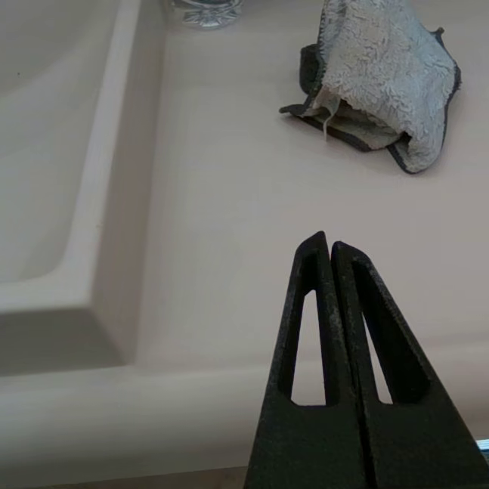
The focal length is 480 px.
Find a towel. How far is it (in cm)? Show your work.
Location: (384, 75)
Edges: (313, 43), (448, 106)
Size in pixels = √((448 − 313)² + (106 − 43)²) = 149 px
Physical size ≈ 9.5 cm
Depth = focal length × physical size / size in pixels = 480 × 9.5 / 149 = 30.6 cm
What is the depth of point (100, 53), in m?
0.38
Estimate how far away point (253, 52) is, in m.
0.39
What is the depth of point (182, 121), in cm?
34.2
